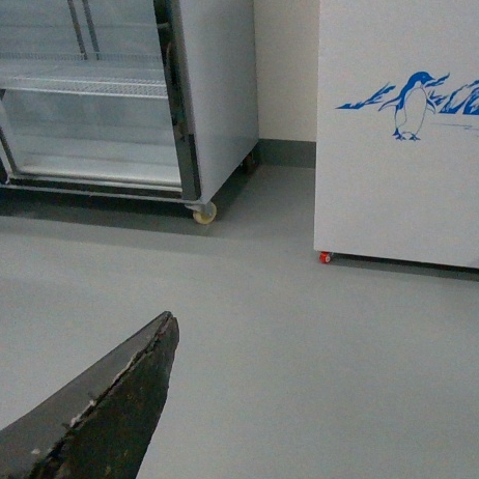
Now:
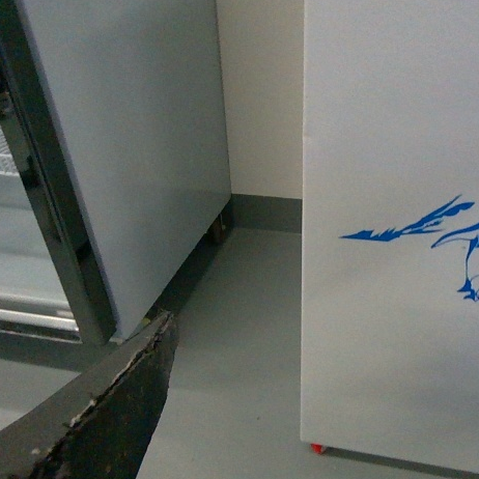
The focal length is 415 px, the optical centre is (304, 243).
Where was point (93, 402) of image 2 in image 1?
on the gripper
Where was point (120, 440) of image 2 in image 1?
on the gripper
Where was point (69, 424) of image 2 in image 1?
on the gripper
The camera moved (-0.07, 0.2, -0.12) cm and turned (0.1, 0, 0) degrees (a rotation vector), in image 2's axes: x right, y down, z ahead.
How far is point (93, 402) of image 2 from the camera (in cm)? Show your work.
Same point in image 1: it moves with the camera, so can't triangulate
Estimated depth ≈ 6.8 cm
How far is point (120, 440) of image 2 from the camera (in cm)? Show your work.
Same point in image 1: it moves with the camera, so can't triangulate
Estimated depth ≈ 7.6 cm
